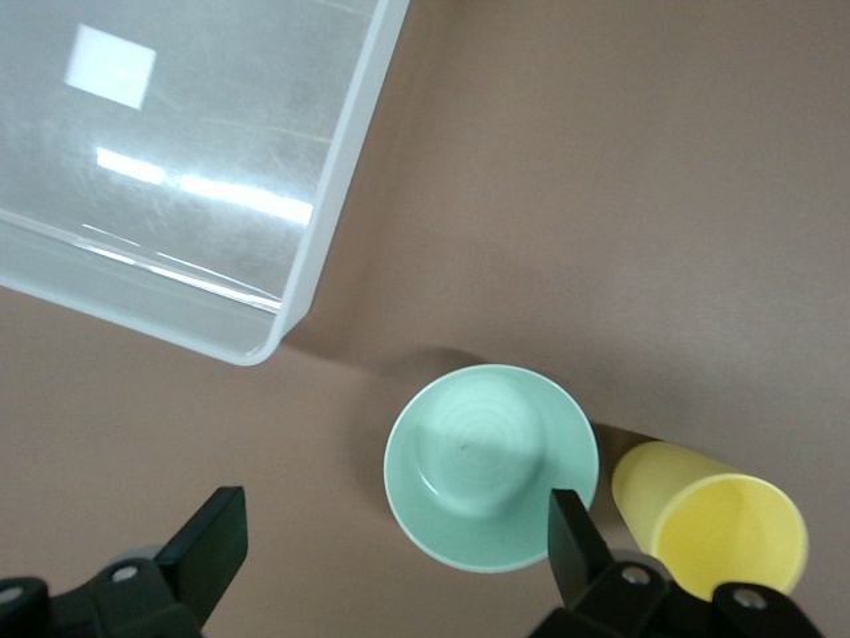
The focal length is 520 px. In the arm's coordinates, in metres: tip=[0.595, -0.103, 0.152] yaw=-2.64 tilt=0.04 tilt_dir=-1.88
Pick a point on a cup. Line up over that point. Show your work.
Cup: at (721, 525)
Going straight down, the gripper lands at: (404, 414)
Error right in the picture ≈ 0.190 m
Error up in the picture ≈ -0.071 m
Picture right, in the arm's axes = (cos(yaw), sin(yaw)) = (cos(-2.64), sin(-2.64)) = (-0.877, -0.481)
Picture up, in the arm's axes = (-sin(yaw), cos(yaw)) = (0.481, -0.877)
Move = error right × picture right + error up × picture up = 0.190 × (-0.877, -0.481) + (-0.071) × (0.481, -0.877) = (-0.201, -0.029) m
New position = tip + move = (0.595, -0.103) + (-0.201, -0.029) = (0.394, -0.132) m
Length of the move = √((-0.201)² + (-0.029)²) = 0.203 m
Already lined up (within 0.02 m)? 0.203 ≥ 0.02, so no
